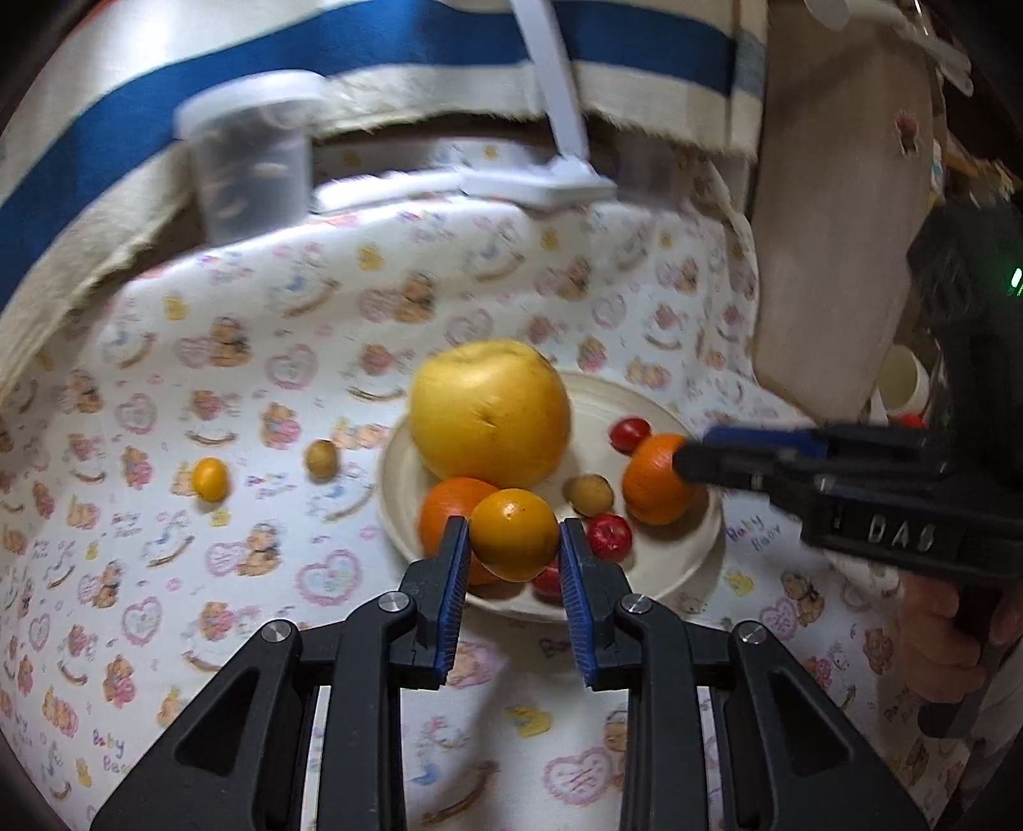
Q: Of the two sideways gaps around the cream plate located at (665, 558), is the gap to the left border the larger one?
(1) yes (2) no
A: (1)
Q: Which half of the photo, right or left, would you crop off to keep the part of the cream plate located at (665, 558)?
(1) right (2) left
A: (2)
